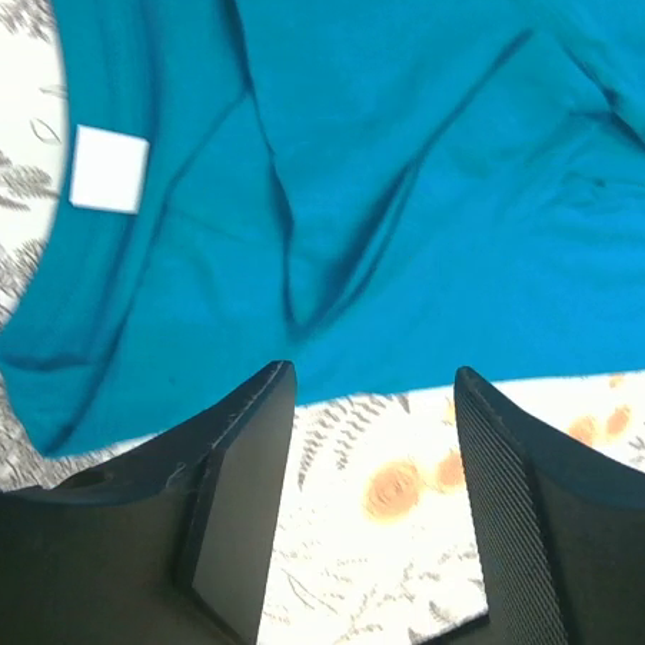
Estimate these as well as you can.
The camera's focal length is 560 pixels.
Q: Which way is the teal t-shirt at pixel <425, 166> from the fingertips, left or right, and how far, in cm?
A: 2.3 centimeters right
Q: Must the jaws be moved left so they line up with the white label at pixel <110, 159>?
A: yes
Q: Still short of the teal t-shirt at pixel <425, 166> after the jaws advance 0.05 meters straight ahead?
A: yes
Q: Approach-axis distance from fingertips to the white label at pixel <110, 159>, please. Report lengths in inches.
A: 3.0 inches
